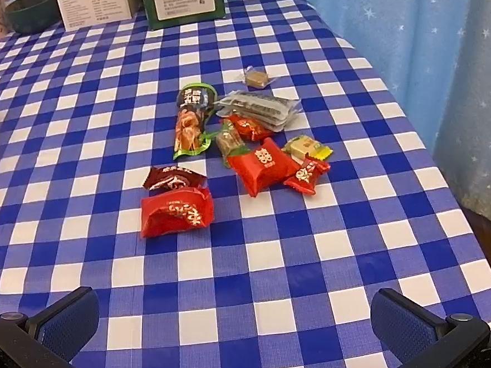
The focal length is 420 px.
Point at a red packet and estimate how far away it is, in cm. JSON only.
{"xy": [181, 209], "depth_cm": 34.3}
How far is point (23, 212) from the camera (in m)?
0.394
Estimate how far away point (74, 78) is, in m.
0.563
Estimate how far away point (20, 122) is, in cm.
50.8
